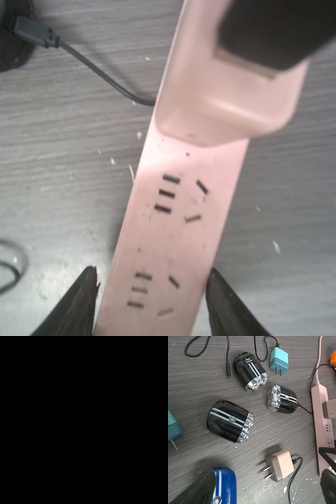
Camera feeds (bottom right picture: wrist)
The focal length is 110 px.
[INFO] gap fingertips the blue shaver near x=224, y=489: 8.6 centimetres
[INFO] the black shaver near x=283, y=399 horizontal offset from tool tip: right: 3.5 centimetres
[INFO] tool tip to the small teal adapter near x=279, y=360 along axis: 22.1 centimetres
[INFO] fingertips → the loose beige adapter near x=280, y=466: 11.3 centimetres
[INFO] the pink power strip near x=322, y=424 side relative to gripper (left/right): right
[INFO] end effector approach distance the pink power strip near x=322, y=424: 18.3 centimetres
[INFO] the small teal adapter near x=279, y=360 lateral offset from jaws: right: 3.0 centimetres
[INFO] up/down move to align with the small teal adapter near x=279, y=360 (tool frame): up: 7.3 centimetres
